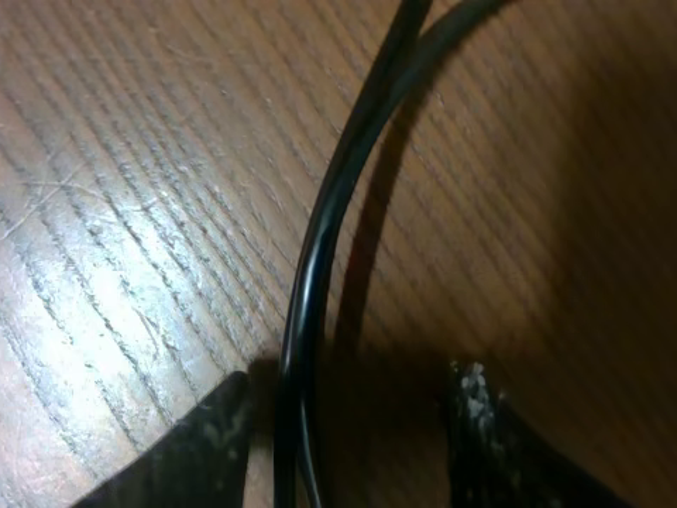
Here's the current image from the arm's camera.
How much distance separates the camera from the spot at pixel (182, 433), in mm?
69

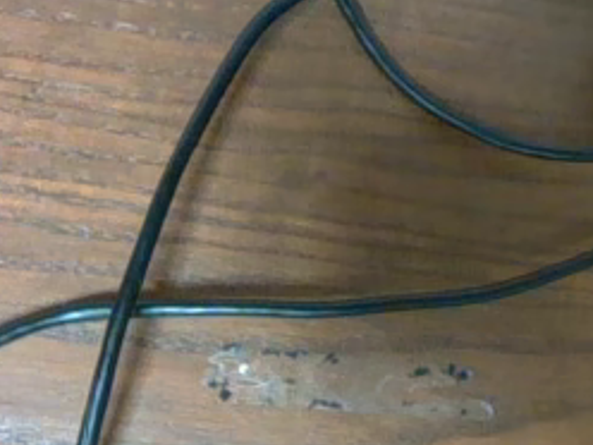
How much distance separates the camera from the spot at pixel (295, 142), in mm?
230

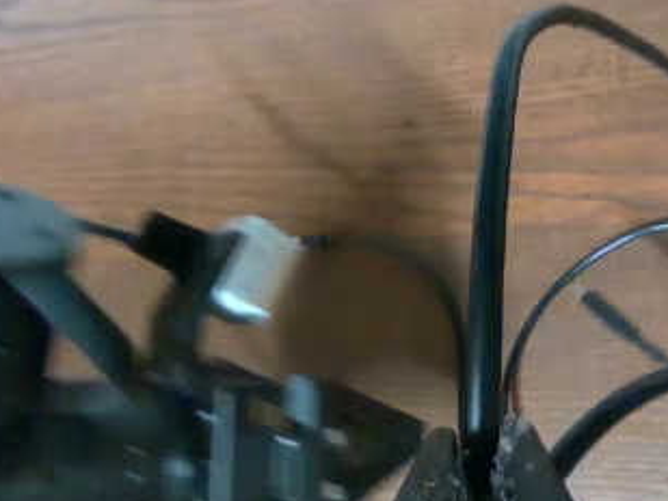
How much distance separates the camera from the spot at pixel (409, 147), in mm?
442

